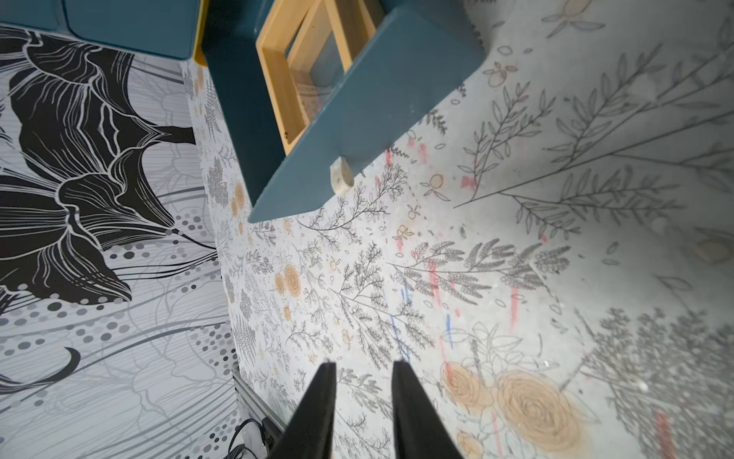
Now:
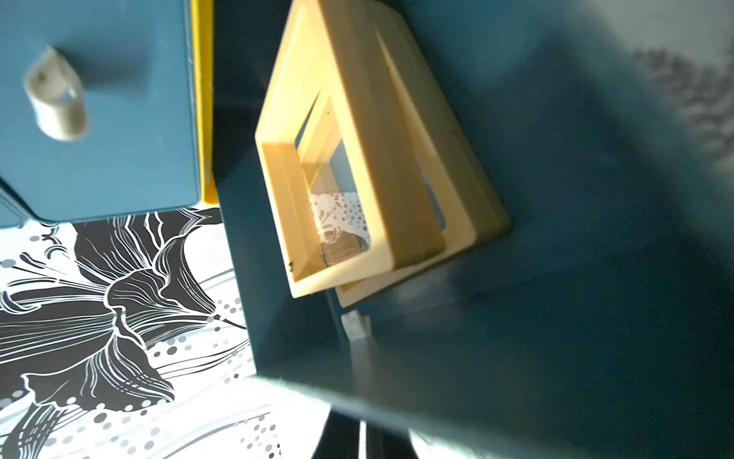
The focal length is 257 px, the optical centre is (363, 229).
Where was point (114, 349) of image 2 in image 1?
[68, 245]
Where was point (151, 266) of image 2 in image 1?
[107, 172]
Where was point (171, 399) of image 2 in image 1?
[128, 299]
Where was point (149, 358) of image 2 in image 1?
[105, 259]
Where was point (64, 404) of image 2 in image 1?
[15, 289]
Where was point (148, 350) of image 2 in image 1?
[104, 251]
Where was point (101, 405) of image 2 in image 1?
[55, 295]
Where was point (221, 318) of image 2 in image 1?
[180, 233]
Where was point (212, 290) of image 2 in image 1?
[170, 205]
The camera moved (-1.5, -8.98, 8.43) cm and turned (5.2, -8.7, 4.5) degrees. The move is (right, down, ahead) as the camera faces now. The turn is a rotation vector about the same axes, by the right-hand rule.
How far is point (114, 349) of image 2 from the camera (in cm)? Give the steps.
Same point in image 1: (68, 245)
Lens distortion: small, but non-square pixels can throw off triangulation
Depth ≈ 47.0 cm
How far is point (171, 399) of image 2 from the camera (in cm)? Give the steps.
Same point in image 1: (128, 299)
Lens distortion: small, but non-square pixels can throw off triangulation
Depth ≈ 50.3 cm
